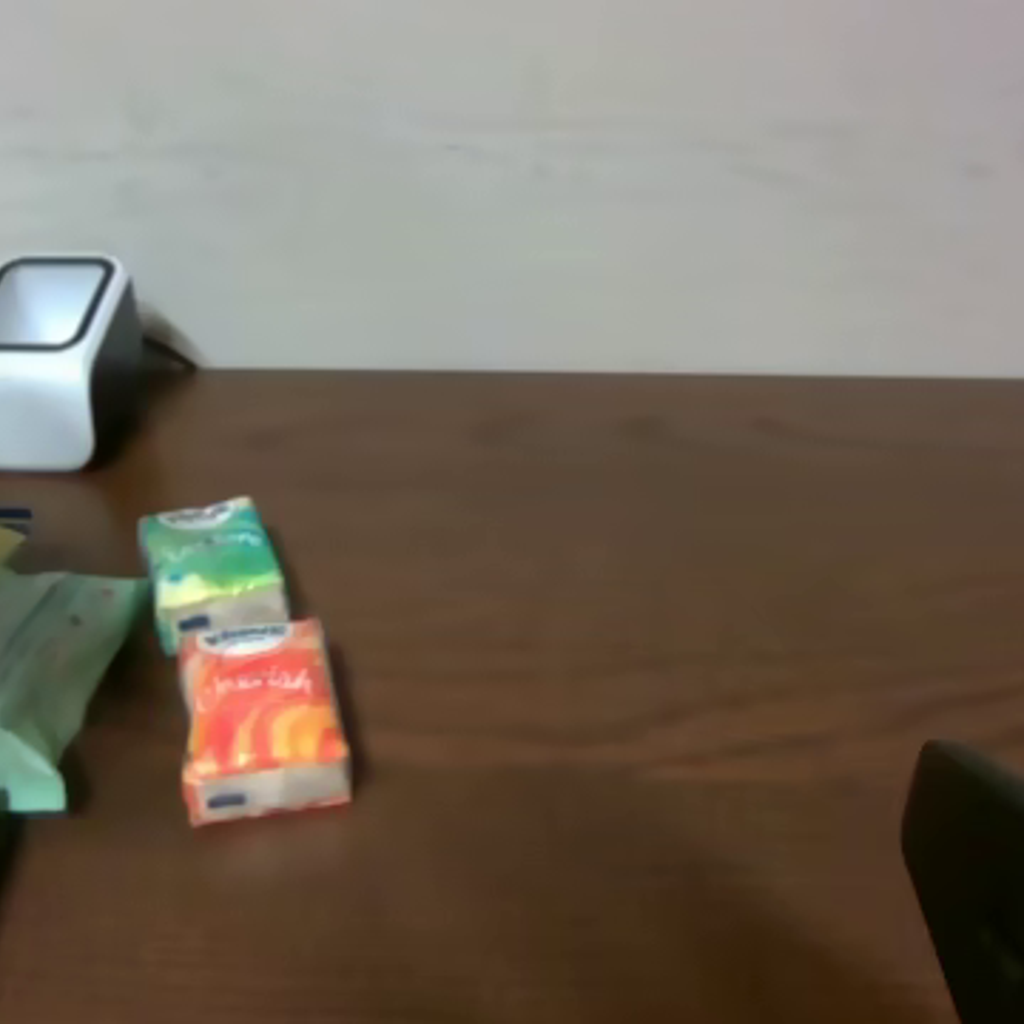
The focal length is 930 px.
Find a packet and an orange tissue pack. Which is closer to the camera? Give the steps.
Packet: pixel (214, 573), depth ~ 37.1 cm
Orange tissue pack: pixel (265, 766), depth ~ 28.7 cm
Compare the depths: 28.7 < 37.1
Closer: orange tissue pack
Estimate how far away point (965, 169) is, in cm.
52.8
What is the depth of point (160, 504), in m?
0.473
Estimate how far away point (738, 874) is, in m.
0.280
